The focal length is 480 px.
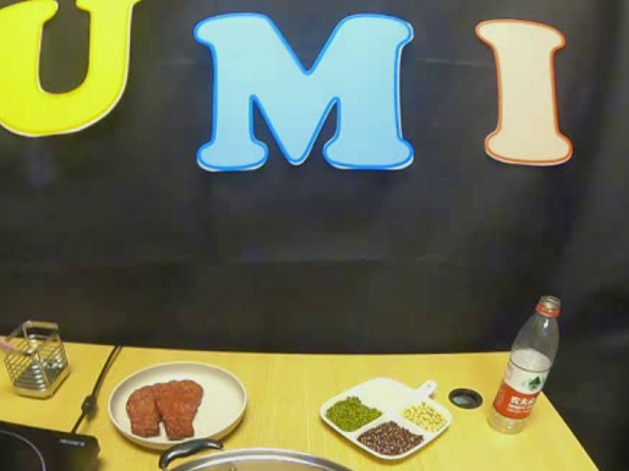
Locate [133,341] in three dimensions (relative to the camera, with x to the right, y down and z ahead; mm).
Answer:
(-337, 220, 795)

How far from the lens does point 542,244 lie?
2.598 feet

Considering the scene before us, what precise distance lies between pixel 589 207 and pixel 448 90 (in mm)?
356

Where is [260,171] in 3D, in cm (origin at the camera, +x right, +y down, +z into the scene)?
(-8.5, -11.9, 74.2)

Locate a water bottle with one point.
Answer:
(522,367)

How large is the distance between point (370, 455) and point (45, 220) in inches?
27.37

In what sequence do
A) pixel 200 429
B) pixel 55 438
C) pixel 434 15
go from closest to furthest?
pixel 55 438
pixel 200 429
pixel 434 15

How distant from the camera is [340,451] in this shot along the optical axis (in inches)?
21.31

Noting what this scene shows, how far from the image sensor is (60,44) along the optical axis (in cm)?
66.0

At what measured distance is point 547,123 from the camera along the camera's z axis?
29.05 inches

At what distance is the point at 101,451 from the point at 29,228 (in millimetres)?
483

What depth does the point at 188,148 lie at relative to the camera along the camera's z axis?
2.381ft

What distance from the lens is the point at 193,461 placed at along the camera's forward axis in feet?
1.35

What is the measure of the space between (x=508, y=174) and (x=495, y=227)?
0.11 m

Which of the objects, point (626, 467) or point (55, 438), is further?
point (626, 467)

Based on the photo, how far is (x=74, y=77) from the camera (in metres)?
0.68

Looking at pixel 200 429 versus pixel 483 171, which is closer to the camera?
pixel 200 429

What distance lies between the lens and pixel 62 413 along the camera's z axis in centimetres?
55.9

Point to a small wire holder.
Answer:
(38, 359)
